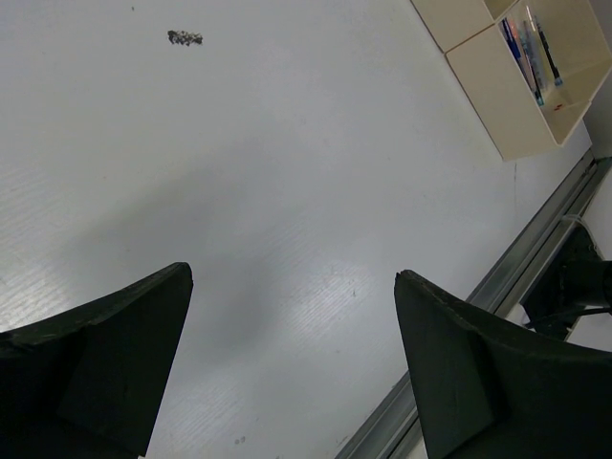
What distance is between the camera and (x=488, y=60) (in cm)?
43.1

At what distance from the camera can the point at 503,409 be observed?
67 millimetres

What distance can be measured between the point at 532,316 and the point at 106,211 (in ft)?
1.694

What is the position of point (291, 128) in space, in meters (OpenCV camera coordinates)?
(-0.014, -0.098, 0.352)

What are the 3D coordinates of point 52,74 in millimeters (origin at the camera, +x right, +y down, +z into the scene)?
(-179, -112, 262)

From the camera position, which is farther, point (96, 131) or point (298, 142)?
point (298, 142)

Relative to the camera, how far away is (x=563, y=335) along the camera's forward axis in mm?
554

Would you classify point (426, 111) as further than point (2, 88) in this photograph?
Yes

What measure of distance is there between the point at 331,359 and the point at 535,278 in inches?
13.13

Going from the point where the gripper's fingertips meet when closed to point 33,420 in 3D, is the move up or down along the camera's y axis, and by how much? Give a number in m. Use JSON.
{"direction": "down", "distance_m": 0.017}

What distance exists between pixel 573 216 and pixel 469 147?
0.249 metres

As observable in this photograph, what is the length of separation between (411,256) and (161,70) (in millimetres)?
302

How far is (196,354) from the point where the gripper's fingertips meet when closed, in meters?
0.184

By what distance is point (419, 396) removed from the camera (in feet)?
0.380

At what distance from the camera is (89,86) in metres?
0.273

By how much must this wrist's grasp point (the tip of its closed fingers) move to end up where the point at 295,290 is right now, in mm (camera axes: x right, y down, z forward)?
(-4, 35, 191)

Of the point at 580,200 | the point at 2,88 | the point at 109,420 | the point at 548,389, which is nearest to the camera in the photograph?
the point at 548,389

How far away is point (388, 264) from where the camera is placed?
395 mm

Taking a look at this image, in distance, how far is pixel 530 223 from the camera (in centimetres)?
52.9

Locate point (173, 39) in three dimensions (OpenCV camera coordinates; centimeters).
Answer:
(-10.9, -15.8, 30.5)

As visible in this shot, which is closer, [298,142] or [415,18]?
[298,142]

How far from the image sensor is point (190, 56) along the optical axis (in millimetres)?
311

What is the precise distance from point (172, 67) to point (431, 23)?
31.8 cm

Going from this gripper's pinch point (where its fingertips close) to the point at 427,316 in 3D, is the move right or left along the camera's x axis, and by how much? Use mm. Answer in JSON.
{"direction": "right", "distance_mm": 41}

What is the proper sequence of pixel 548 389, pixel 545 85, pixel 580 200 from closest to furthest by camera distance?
1. pixel 548 389
2. pixel 545 85
3. pixel 580 200

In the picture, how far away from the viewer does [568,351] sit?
0.067 metres

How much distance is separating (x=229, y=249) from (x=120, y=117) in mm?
130
